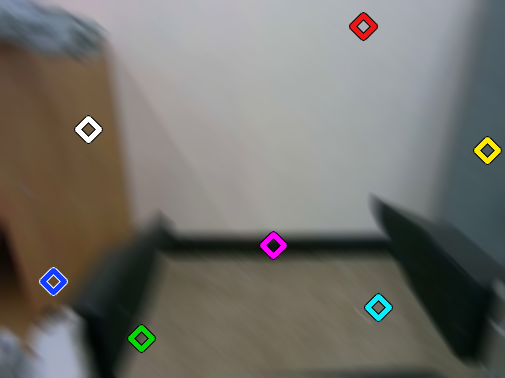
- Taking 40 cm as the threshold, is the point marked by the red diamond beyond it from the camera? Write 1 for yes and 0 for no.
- 1
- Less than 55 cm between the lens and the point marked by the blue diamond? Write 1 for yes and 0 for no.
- 1
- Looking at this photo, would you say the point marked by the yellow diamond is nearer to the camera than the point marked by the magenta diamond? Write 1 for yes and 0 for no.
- 1
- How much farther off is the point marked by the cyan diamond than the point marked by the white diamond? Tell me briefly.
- My estimate is 18.3 cm.
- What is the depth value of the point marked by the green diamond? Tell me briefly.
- It's 59.1 cm away.
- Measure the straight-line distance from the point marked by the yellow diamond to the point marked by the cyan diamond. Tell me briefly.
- Best guess: 38.0 cm.
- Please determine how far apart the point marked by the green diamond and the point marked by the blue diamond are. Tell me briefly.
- Around 23.8 cm.
